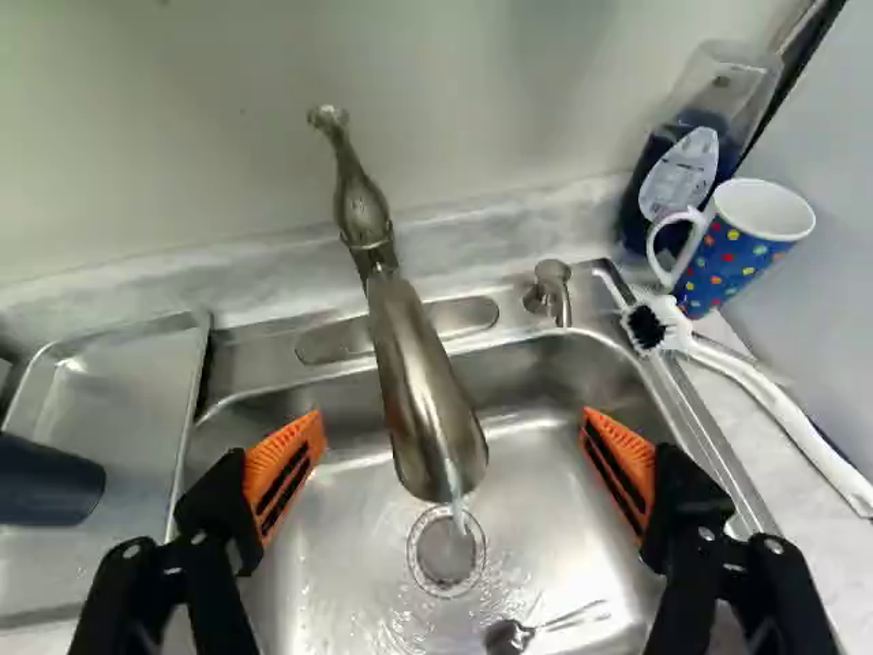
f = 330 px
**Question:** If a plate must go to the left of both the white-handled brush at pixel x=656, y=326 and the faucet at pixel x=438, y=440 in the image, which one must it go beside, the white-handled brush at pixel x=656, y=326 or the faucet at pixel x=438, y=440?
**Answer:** the faucet

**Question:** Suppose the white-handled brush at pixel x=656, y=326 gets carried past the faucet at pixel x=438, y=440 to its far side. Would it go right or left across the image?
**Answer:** left

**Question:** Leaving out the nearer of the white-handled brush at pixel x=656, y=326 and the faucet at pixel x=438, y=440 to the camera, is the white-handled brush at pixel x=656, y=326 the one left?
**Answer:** yes

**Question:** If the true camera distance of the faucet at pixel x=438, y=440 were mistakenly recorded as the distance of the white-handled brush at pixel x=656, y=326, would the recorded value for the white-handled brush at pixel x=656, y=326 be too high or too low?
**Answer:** too low

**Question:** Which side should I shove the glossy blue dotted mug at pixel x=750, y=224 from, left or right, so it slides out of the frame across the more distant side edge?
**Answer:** right

